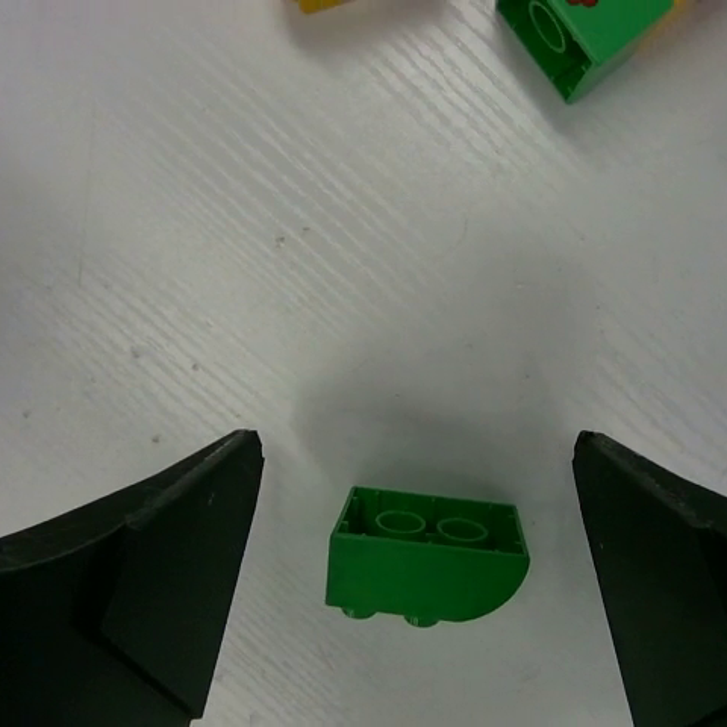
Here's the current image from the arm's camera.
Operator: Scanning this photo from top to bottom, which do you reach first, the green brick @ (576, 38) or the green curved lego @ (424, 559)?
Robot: the green brick
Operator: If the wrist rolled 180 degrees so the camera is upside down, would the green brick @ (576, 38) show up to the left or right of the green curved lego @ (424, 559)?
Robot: left
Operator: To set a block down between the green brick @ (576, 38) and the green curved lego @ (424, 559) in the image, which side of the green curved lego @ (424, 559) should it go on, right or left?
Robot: right
